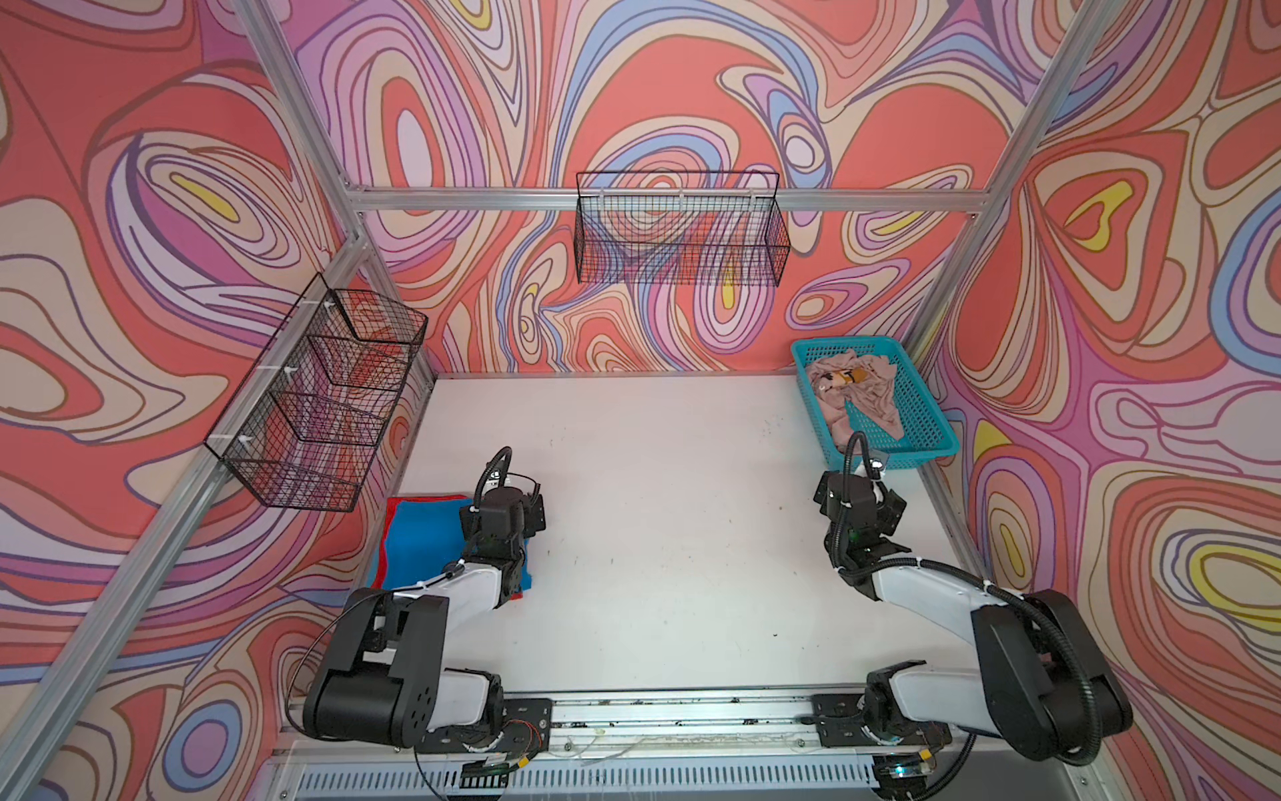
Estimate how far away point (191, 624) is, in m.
0.601
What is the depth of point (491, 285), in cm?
109.3
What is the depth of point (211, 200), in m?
0.646
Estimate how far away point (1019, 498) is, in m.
0.870
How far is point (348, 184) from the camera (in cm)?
89.4
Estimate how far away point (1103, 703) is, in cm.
42.8
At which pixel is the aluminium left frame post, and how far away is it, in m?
(125, 603), 0.498 m
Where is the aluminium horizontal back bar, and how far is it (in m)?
(357, 194), 0.895 m
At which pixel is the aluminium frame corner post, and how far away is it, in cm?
(984, 233), 97.3 cm
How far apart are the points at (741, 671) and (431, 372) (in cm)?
99.1
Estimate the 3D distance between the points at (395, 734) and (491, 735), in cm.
30.9
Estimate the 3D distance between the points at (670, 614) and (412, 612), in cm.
50.8
